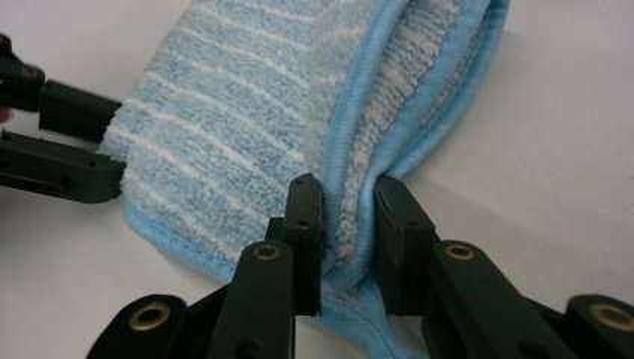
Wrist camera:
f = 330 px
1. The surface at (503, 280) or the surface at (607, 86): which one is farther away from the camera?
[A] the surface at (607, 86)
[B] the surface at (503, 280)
A
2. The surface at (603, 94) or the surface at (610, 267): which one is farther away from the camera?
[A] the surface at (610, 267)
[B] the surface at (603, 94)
B
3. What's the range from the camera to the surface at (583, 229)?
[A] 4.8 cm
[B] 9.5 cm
B
